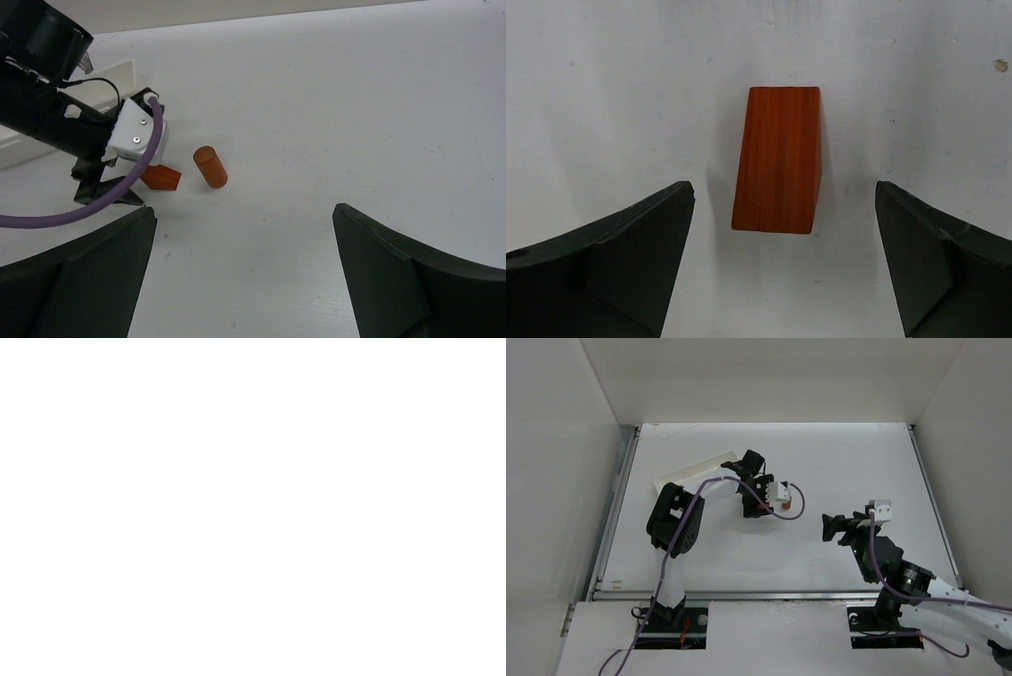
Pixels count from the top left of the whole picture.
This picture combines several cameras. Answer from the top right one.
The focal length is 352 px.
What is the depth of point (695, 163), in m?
0.165
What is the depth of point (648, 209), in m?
0.111
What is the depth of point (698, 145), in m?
0.161
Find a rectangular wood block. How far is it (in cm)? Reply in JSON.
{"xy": [777, 158], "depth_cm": 13.2}
